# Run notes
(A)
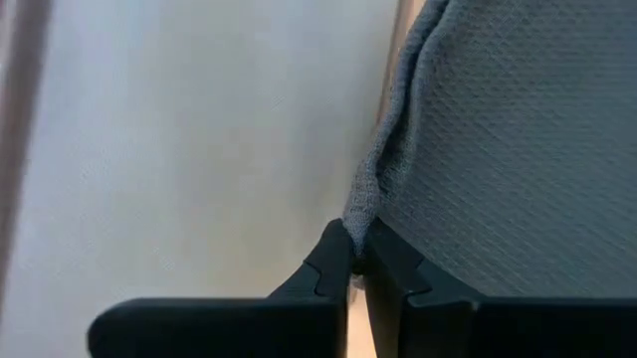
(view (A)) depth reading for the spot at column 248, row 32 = 0.150 meters.
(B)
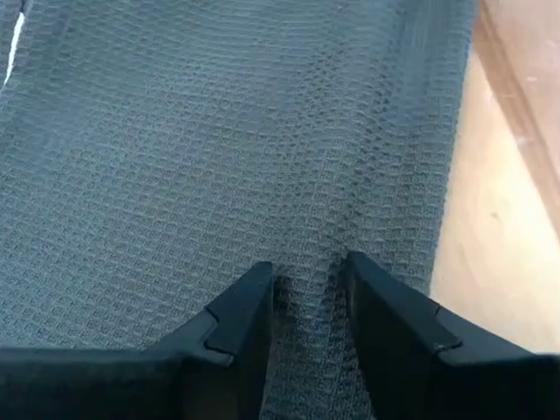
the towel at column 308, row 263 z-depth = 0.108 meters.
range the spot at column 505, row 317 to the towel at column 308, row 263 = 0.056 meters.
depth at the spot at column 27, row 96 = 0.144 meters.
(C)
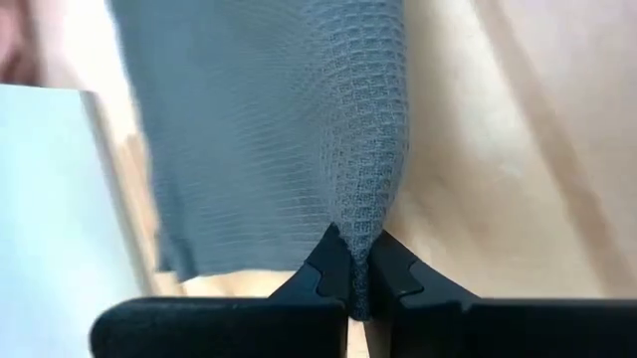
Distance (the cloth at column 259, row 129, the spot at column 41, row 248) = 0.179 meters.
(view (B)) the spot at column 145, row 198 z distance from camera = 0.123 meters.
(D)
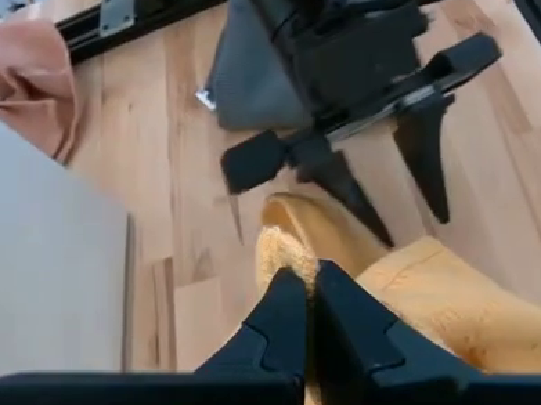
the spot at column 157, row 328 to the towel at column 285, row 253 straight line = 0.313 meters.
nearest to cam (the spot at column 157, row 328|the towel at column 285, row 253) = The towel at column 285, row 253.
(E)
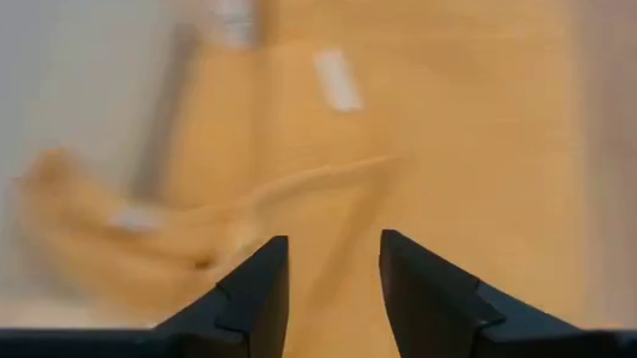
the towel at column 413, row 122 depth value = 0.305 meters.
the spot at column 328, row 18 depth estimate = 0.360 meters.
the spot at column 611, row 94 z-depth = 0.285 meters.
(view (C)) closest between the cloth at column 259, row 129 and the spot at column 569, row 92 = The spot at column 569, row 92.
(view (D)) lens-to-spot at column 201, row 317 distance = 0.380 meters.
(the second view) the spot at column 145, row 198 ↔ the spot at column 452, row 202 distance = 0.097 meters.
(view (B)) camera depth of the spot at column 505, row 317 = 0.103 meters.
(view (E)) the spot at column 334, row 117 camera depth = 0.317 meters.
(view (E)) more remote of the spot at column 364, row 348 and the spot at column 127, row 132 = The spot at column 127, row 132.
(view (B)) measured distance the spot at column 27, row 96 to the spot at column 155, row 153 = 0.062 meters.
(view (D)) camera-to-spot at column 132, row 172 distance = 0.479 meters.
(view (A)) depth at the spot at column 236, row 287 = 0.176 meters.
